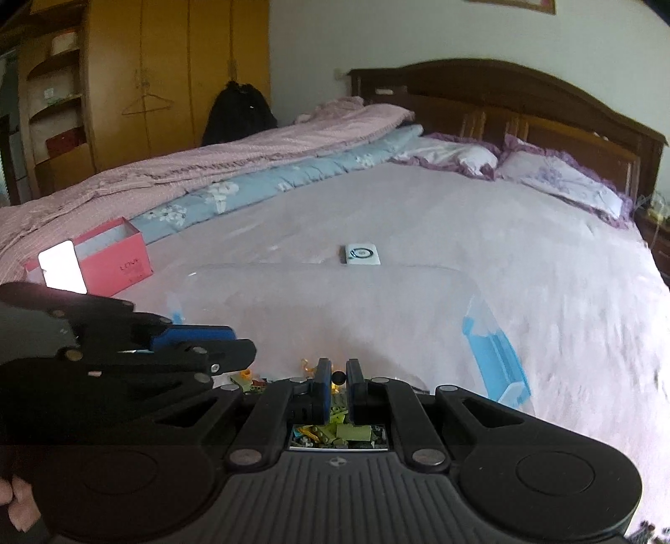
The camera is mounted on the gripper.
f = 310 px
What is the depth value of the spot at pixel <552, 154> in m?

approximately 1.24 m

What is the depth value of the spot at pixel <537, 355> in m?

approximately 0.38 m

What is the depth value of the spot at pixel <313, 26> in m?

approximately 1.81 m

